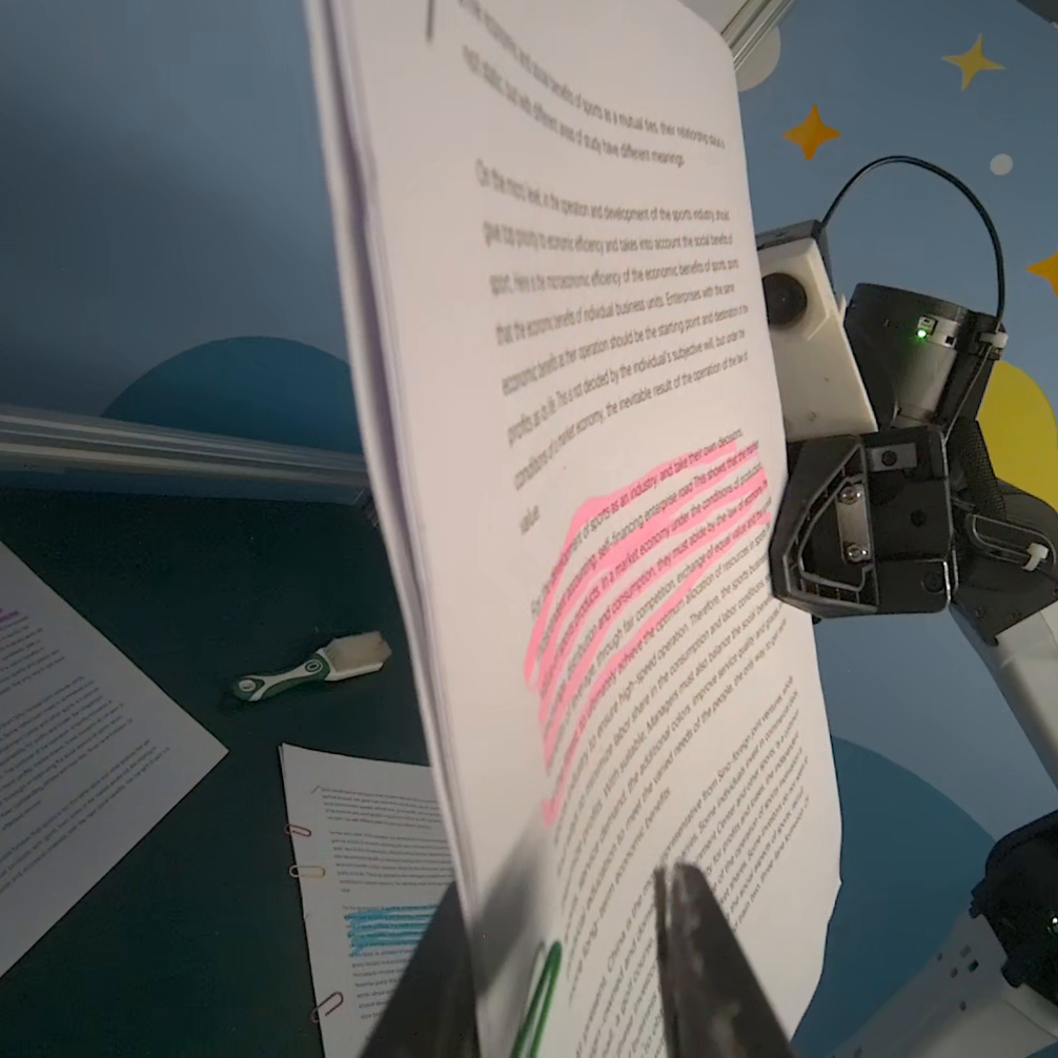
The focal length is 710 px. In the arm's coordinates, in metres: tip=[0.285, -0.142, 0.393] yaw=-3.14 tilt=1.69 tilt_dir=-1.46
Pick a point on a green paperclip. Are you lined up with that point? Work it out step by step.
Green paperclip: pixel (538, 992)
Where the gripper would land if lowered vertically: (540, 920)
Error right in the picture ≈ 0.008 m
Error up in the picture ≈ 0.000 m
Picture right, in the arm's axes = (cos(yaw), sin(yaw)) = (cos(-3.14), sin(-3.14)) = (-1.000, -0.002)
Picture up, in the arm's axes = (-sin(yaw), cos(yaw)) = (0.002, -1.000)
Move = error right × picture right + error up × picture up = 0.008 × (-1.000, -0.002) + 0.000 × (0.002, -1.000) = (-0.008, 0.000) m
Target = tip + move = (0.285, -0.142) + (-0.008, 0.000) = (0.277, -0.142) m
Distance to move = √((-0.008)² + 0.000²) = 0.008 m
Lined up (within 0.02 m)? 0.008 < 0.02, so yes
